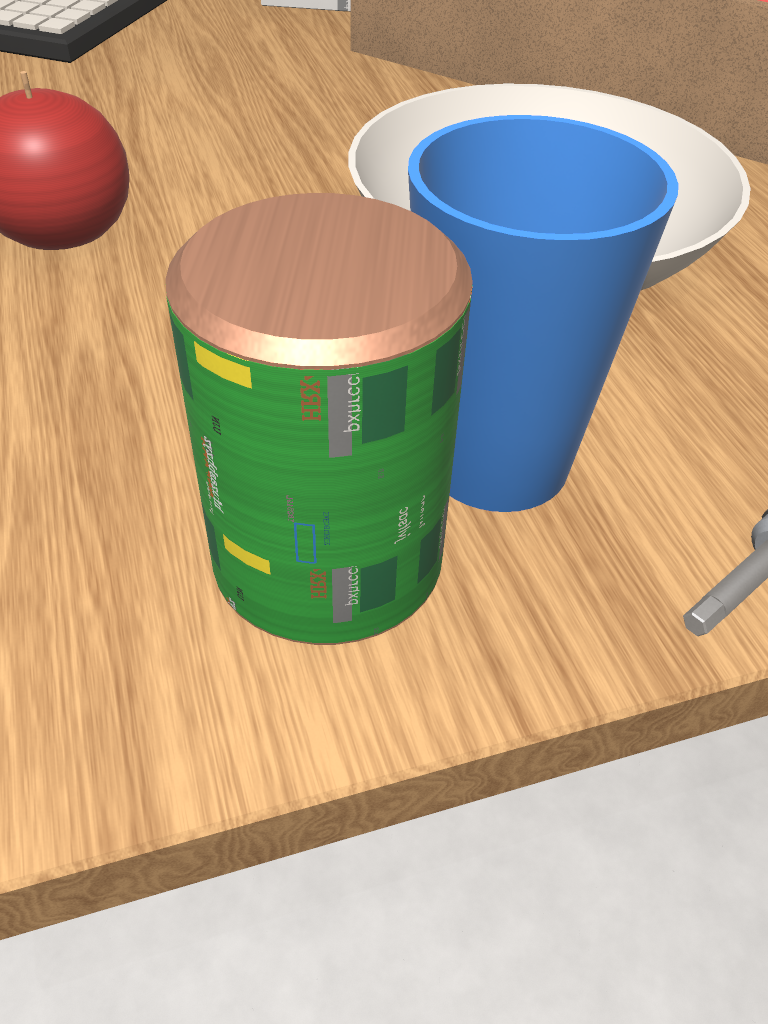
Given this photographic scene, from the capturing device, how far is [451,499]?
0.318 metres

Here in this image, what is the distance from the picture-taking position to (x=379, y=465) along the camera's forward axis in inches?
8.69

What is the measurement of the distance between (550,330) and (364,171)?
0.634 feet

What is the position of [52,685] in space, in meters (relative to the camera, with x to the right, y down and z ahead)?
(-0.095, 0.050, 0.261)

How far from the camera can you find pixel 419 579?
26.7cm

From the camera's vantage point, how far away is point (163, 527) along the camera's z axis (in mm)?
305

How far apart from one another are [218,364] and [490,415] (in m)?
0.103

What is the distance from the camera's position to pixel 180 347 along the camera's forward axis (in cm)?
21.5

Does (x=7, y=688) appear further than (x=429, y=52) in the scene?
No

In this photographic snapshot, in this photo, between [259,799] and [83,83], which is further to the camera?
[83,83]

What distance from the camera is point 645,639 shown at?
0.278m

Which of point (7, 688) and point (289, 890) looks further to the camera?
point (289, 890)

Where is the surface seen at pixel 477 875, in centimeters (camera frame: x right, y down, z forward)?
(10.3, 40.2, 100.5)

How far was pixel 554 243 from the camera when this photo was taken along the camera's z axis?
0.749ft

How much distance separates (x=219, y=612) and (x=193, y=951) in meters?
0.800

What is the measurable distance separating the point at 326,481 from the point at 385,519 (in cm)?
2.3

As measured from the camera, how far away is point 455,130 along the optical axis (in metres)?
0.271
